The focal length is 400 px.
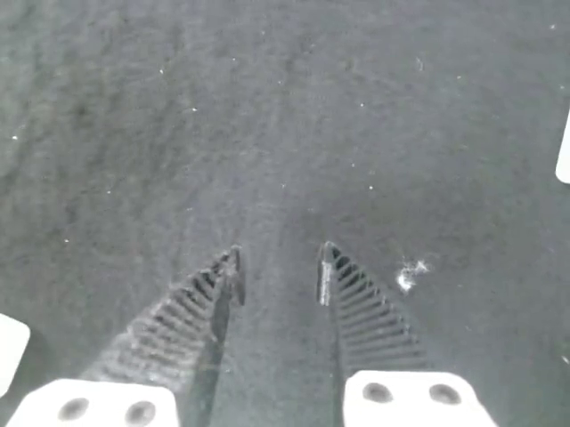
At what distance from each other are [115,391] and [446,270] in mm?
114

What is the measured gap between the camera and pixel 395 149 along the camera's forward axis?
0.144 metres

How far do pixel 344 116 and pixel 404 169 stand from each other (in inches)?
1.12

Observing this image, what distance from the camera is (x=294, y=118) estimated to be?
0.475ft

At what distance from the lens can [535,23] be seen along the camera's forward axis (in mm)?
139

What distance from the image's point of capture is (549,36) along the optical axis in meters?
0.139

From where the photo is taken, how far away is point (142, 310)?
152 millimetres

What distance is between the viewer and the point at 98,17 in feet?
0.481

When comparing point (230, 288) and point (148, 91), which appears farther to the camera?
point (148, 91)

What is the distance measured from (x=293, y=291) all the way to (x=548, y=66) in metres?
0.119

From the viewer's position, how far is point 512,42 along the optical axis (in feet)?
0.460

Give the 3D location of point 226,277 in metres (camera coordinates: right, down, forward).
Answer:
(-0.015, 0.020, 0.113)

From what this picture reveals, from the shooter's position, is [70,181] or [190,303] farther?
[70,181]

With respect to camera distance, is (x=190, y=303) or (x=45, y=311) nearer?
(x=190, y=303)

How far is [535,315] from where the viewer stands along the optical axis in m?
0.144

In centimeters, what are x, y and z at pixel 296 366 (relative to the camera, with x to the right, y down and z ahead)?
(0.6, 5.9, 15.0)

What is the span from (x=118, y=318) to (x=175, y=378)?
0.083 metres

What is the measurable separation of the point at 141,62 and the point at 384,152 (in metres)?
0.093

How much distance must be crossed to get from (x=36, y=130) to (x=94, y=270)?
0.056 meters

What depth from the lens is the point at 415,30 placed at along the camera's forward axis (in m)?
0.141

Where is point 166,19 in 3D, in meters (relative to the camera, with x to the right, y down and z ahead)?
(-0.041, -0.067, 0.145)
